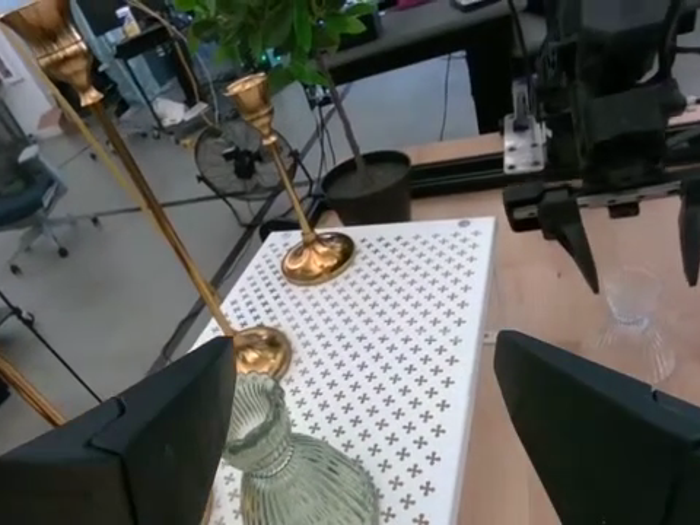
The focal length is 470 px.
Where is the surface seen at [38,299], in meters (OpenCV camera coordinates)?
(-1.876, 0.223, 2.702)

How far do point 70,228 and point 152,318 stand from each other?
1.82 m

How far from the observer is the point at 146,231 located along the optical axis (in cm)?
302.5

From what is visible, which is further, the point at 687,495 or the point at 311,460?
the point at 311,460

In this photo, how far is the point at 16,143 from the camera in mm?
3216

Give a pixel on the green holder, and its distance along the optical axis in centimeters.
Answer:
(285, 470), 19.9 centimeters

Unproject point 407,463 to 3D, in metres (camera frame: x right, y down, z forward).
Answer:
(0.029, 0.103, 0.242)

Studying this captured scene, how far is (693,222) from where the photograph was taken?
13.81 inches

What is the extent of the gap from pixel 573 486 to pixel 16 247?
4.26m

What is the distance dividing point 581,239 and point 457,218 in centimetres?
26.7

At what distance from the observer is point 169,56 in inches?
166.69

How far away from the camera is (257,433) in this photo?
0.18m

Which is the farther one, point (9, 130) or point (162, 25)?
point (162, 25)

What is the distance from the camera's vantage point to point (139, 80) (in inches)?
170.90

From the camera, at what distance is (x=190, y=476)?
0.08m

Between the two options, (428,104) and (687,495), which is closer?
(687,495)

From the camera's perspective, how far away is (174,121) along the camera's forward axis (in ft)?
14.38

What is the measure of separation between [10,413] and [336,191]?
209.5 centimetres
